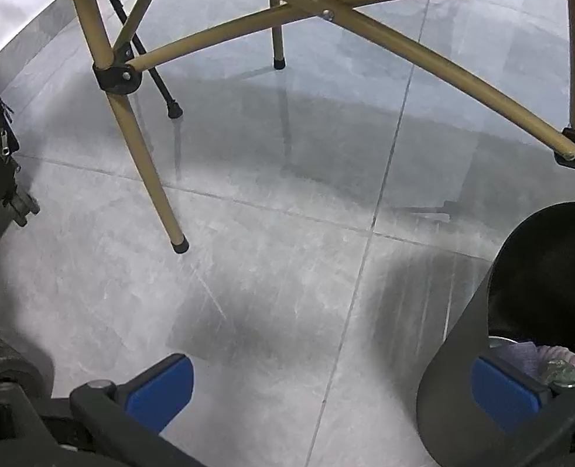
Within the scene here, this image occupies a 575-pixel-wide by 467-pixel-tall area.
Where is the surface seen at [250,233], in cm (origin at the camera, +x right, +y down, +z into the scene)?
(-5.3, 0.0, 62.1)

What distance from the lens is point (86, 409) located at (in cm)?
8.0

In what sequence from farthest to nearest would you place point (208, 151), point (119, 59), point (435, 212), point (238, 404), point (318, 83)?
1. point (318, 83)
2. point (208, 151)
3. point (435, 212)
4. point (238, 404)
5. point (119, 59)

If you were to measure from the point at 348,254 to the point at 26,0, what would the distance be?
3.476ft

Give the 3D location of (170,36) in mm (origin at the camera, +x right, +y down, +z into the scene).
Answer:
(-283, -460, 928)

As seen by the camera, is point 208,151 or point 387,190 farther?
point 208,151

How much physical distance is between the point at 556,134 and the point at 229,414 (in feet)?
1.48

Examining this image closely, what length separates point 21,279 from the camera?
2.010ft

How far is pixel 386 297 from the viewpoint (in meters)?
0.55

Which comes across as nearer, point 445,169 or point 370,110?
point 445,169

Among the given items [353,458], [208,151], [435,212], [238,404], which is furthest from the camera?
[208,151]

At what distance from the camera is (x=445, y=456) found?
0.39 m

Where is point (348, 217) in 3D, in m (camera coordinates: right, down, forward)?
(0.087, -0.023, 0.623)

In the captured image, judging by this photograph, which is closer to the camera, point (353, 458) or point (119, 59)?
point (119, 59)

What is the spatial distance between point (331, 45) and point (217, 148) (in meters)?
0.35

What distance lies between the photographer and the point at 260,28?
283mm

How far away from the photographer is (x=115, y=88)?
35.7 centimetres

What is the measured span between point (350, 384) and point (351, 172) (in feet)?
1.06

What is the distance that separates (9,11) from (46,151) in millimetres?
483

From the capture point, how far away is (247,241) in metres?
0.61

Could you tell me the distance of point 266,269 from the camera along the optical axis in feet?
1.93

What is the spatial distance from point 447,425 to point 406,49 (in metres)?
0.31

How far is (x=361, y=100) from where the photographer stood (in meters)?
0.75
